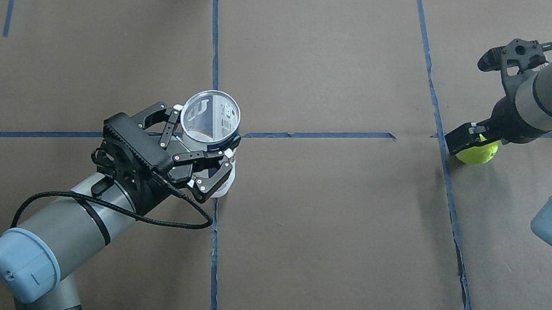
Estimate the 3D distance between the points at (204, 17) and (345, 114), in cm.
33.5
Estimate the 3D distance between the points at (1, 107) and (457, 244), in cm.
81.8
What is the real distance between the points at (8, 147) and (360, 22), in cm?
69.4
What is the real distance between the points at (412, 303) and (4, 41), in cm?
86.6
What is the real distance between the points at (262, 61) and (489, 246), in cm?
50.7
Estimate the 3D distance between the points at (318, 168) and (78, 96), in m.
0.45
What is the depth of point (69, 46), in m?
0.96
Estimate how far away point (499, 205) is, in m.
0.85
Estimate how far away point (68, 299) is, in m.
0.62
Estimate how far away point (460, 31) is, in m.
0.98
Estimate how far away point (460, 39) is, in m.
0.97
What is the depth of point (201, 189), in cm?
62.1
